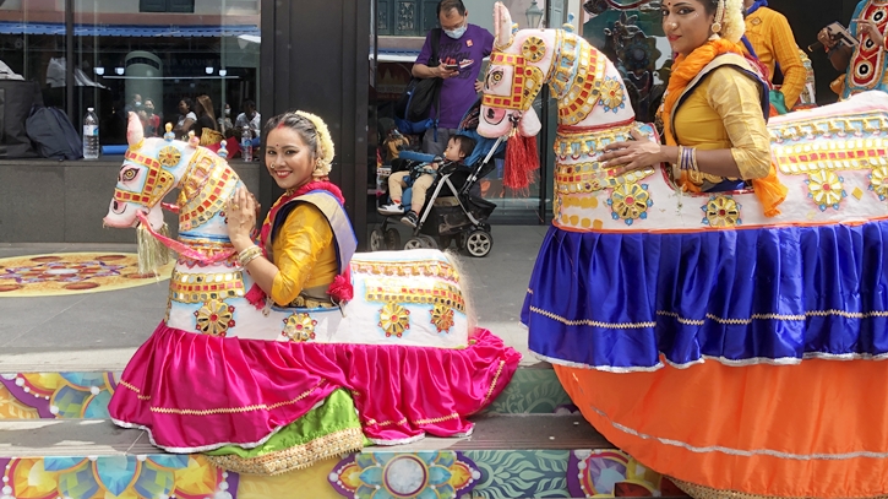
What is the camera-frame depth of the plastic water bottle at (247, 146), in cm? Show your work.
Opposite edges: (246, 125), (247, 162)
True span across the line of sight ≈ 32.4 cm
Span in the image = √((247 − 246)² + (162 − 125)²) = 37 px
Focal length ≈ 870 px
Depth = focal length × true span / span in the image = 870 × 32.4 / 37 = 761.8 cm
